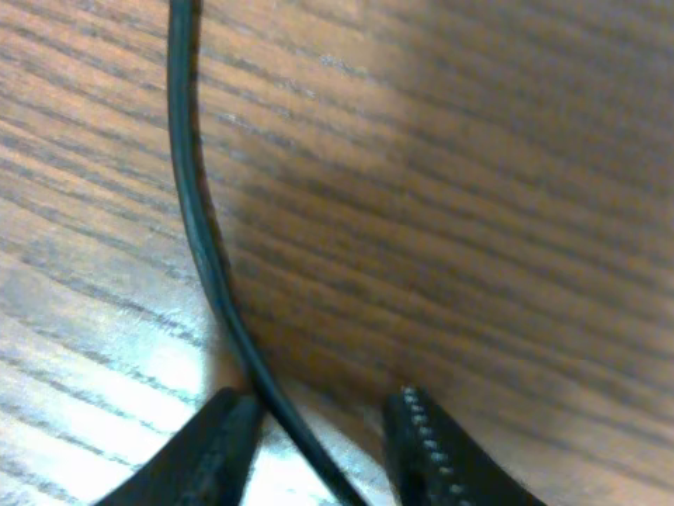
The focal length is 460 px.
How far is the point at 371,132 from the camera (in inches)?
3.60

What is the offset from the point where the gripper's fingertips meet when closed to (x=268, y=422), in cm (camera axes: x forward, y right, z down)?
(0.2, -1.0, 0.2)

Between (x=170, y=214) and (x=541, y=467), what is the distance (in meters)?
0.096

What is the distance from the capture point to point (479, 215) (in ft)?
0.308

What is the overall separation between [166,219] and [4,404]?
5.4cm

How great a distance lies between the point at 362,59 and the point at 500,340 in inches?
2.52

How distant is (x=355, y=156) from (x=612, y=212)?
0.054m

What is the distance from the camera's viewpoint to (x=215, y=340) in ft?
0.312

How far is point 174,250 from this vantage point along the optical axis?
93 millimetres

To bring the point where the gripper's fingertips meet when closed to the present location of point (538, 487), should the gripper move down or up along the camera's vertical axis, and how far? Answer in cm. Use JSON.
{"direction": "down", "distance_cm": 1.7}

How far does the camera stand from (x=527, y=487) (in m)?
0.100

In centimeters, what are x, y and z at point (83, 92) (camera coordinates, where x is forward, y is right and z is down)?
(8.9, -5.1, -3.2)

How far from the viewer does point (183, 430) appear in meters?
0.072

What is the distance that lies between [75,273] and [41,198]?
0.054 feet

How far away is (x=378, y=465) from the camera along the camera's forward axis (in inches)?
3.89

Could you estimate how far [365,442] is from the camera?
9.8cm

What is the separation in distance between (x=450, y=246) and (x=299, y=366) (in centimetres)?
4.0

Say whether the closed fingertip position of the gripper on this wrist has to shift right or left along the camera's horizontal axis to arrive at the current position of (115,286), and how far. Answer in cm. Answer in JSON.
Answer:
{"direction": "left", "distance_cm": 4.2}

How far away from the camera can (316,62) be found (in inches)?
3.53

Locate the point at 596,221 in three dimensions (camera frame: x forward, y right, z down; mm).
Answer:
(95, 53, -6)

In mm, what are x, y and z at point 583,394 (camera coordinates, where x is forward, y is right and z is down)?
(99, 53, 30)

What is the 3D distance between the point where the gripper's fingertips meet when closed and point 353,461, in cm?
1.4
